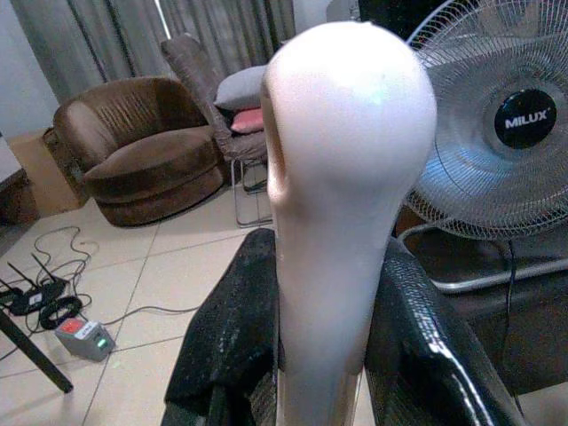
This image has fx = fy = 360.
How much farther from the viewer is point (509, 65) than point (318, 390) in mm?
~571 mm.

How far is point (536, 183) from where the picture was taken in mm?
~678 mm.

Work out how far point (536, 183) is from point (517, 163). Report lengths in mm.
~60 mm.

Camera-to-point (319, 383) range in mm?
~77 mm.

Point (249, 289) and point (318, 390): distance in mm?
~31 mm.

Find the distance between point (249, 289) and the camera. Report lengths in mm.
~64 mm.

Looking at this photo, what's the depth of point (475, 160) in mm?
~674 mm.

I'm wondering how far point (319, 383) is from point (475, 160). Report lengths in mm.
~702 mm.

